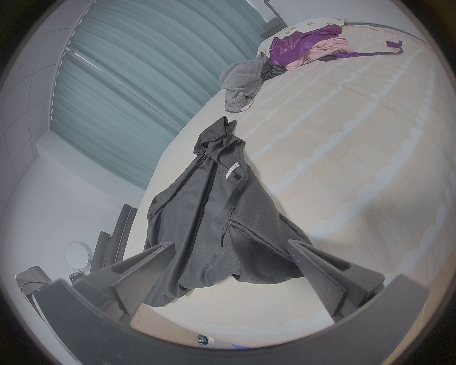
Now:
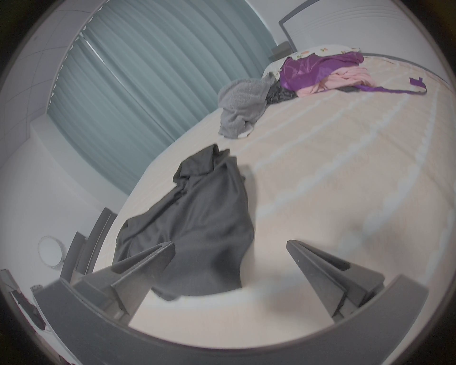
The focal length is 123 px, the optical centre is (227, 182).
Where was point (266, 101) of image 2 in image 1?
[261, 78]
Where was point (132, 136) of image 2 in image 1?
[140, 132]
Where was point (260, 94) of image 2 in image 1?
[255, 73]
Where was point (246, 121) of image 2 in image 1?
[246, 96]
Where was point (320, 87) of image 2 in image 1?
[305, 60]
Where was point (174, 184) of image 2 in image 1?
[195, 155]
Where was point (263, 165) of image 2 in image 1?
[261, 123]
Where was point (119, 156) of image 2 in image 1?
[131, 153]
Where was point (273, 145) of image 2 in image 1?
[268, 109]
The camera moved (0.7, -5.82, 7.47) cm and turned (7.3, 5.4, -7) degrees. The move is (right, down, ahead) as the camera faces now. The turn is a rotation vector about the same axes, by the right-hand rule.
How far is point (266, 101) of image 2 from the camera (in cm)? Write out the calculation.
Same point in image 1: (261, 78)
Lens distortion: too large to triangulate
Depth ≈ 34.2 cm
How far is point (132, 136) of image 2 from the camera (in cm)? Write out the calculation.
Same point in image 1: (140, 132)
Lens distortion: too large to triangulate
Depth ≈ 135.4 cm
